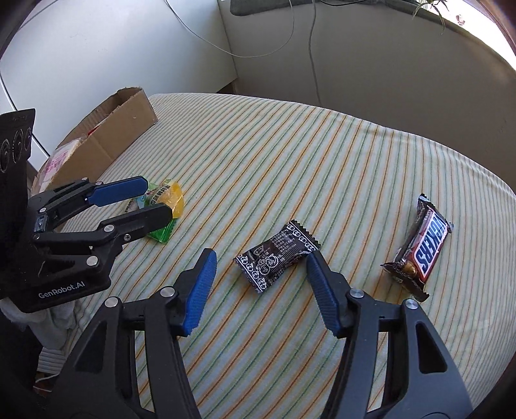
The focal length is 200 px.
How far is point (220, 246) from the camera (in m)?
0.136
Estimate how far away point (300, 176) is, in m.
0.157
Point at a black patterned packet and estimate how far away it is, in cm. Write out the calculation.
Pixel: (277, 255)
Endpoints: (246, 276), (307, 231)
Size in the image = √((307 − 246)² + (276 − 231)²) = 76 px
Physical size ≈ 4.9 cm
Distance from the camera = focal length × physical size / size in the image = 200 × 4.9 / 76 = 12.9 cm
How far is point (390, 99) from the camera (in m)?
0.380
